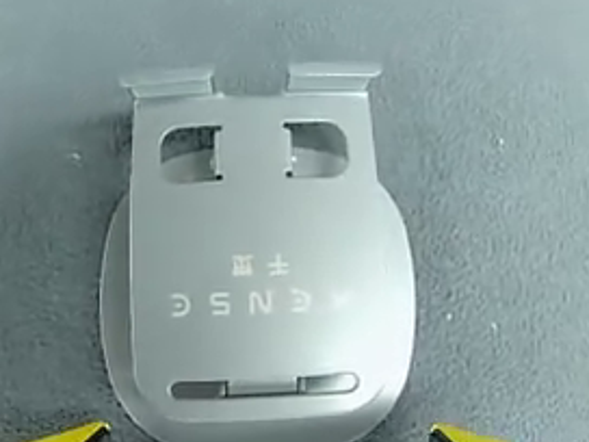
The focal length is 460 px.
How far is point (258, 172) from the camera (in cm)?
10.4
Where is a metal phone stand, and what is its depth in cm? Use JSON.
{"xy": [258, 289], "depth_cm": 10.1}
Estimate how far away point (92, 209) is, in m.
0.12
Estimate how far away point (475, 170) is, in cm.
12.5
